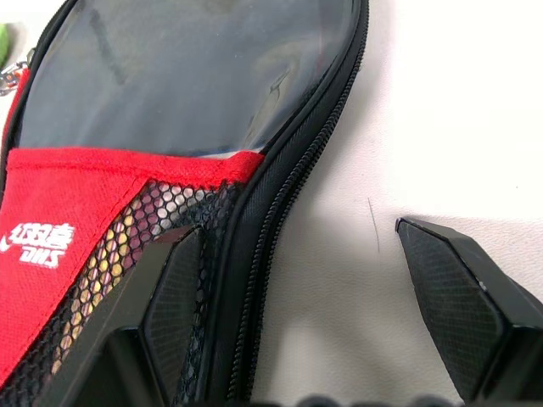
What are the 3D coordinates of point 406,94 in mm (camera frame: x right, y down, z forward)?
(52, -40, 123)

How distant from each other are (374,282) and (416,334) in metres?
0.018

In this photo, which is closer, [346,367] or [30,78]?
[346,367]

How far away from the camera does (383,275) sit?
0.338 ft

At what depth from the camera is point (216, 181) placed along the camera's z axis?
0.333 ft

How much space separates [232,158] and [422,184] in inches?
2.47

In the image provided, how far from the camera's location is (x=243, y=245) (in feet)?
0.300

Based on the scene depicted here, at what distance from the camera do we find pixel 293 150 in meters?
0.098

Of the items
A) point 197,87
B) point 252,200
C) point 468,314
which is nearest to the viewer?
point 468,314

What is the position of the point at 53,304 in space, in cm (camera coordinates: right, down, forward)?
(-7.1, 3.4, 10.9)

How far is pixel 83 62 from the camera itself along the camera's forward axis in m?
0.168

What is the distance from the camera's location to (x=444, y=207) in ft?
0.347

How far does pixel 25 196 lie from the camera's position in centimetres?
13.6

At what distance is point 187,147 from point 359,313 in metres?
0.080

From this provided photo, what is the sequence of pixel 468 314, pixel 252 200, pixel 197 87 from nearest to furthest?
pixel 468 314 < pixel 252 200 < pixel 197 87

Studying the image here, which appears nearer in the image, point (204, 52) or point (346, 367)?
point (346, 367)

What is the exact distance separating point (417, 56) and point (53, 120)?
16.1 centimetres

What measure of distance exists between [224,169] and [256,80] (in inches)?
1.65

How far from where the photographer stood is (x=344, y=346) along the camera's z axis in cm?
9.9

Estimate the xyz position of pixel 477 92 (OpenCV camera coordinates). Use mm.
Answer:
(74, -39, 117)

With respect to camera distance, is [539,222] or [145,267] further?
[539,222]

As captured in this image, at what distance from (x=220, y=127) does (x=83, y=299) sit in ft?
0.239

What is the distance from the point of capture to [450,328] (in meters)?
0.075
